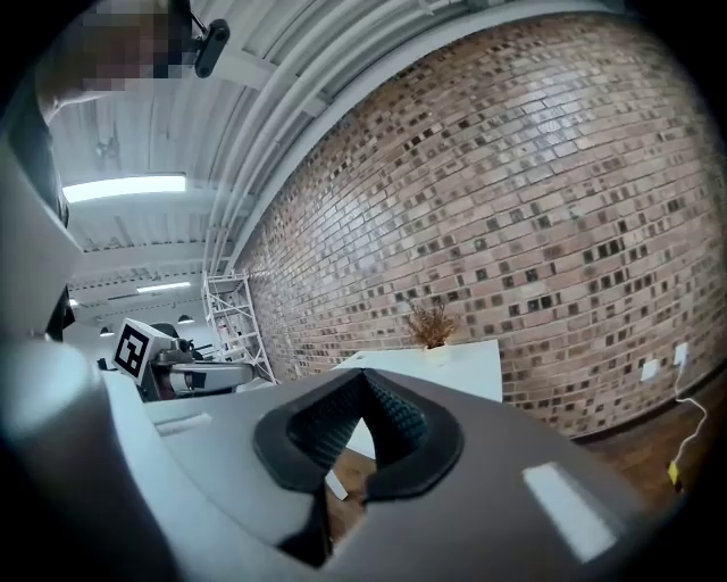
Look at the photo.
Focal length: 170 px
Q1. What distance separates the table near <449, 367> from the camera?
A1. 0.568 metres.

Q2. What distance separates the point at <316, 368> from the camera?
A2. 1.475 metres.

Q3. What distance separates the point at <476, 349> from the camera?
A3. 0.612 metres.

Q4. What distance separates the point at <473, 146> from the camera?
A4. 0.546 metres.

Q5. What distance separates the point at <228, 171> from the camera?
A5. 1.178 metres.

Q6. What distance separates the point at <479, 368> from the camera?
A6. 0.483 metres.

